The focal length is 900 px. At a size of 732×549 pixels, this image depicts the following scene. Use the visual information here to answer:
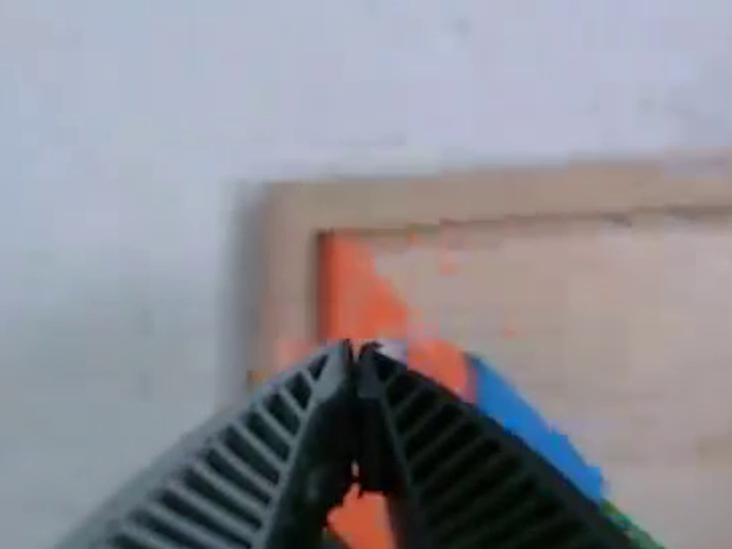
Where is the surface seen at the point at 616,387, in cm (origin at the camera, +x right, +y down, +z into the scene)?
(4.5, 2.0, 16.4)

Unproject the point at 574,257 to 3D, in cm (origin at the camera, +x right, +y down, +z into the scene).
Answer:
(3.9, -0.3, 16.6)

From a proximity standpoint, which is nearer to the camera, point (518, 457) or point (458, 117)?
point (518, 457)

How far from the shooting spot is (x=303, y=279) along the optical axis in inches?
6.47

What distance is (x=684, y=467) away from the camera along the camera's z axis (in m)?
0.162

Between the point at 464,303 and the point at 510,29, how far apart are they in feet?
0.183

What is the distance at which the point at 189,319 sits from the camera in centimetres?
16.3

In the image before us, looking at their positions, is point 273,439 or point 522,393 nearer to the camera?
point 273,439

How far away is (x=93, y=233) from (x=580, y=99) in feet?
0.311

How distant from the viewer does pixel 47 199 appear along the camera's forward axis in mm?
165

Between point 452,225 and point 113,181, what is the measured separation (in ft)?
0.204

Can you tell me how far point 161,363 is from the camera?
16.2 centimetres

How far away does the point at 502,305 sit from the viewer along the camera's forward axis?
6.46 inches

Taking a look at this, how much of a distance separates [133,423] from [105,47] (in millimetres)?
70

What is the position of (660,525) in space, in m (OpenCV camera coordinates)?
(0.052, 0.044, 0.160)

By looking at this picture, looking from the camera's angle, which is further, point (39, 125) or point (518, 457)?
point (39, 125)

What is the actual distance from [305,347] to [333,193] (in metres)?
0.029

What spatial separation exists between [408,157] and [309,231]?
23mm

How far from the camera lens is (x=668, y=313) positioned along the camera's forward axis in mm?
166

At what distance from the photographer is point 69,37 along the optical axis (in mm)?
171

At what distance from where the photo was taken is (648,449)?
0.162 meters
